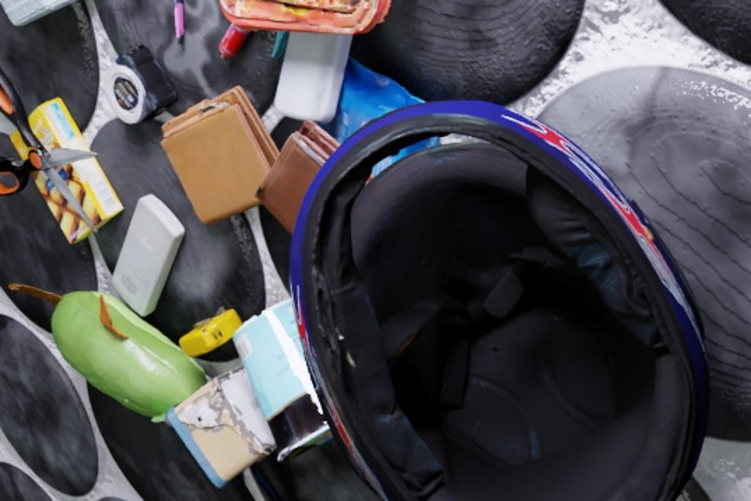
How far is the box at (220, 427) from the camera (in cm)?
120.8
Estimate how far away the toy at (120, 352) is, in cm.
137.7
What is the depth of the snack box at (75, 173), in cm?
137.7
